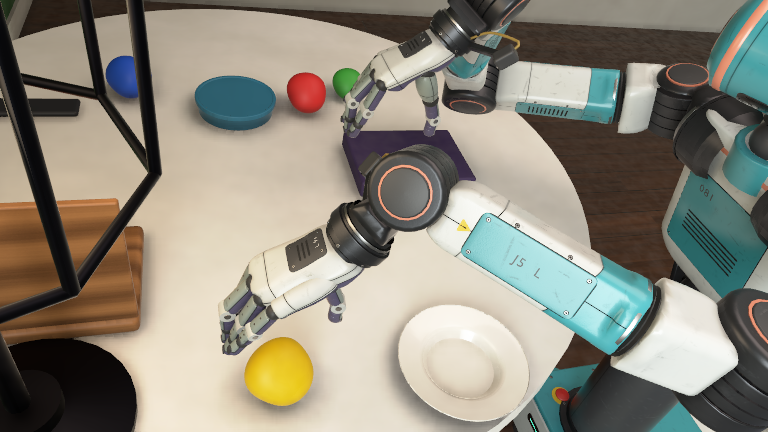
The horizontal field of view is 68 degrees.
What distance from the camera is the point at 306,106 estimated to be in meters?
1.14

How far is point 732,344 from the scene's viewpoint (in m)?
0.45

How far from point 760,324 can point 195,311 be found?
643 mm

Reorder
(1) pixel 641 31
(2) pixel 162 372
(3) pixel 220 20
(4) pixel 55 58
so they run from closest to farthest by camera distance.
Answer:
(2) pixel 162 372 → (4) pixel 55 58 → (3) pixel 220 20 → (1) pixel 641 31

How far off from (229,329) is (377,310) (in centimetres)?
29.7

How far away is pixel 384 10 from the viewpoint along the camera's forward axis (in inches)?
133.60

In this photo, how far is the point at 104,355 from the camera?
27.38 inches

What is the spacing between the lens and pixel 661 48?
12.346 ft

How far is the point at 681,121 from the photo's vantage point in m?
0.88

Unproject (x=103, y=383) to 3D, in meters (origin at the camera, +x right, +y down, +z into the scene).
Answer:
(-0.324, 0.193, 0.662)

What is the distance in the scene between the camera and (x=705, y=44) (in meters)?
3.96

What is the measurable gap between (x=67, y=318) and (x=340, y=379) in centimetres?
34.1

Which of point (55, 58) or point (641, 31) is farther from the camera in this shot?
point (641, 31)

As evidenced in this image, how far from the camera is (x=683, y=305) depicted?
18.03 inches

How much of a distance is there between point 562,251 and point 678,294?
0.341 feet

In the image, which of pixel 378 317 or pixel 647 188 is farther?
pixel 647 188

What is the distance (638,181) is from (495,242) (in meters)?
2.32

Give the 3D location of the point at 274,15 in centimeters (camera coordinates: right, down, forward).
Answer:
(-28.5, -52.3, 149.5)

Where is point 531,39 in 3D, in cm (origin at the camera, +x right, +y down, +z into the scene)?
(90.2, -107.9, 350.6)

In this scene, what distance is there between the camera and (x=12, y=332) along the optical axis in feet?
2.25

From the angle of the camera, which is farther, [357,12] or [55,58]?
[357,12]

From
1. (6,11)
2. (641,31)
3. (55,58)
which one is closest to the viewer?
(55,58)

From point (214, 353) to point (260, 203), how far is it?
0.30 metres
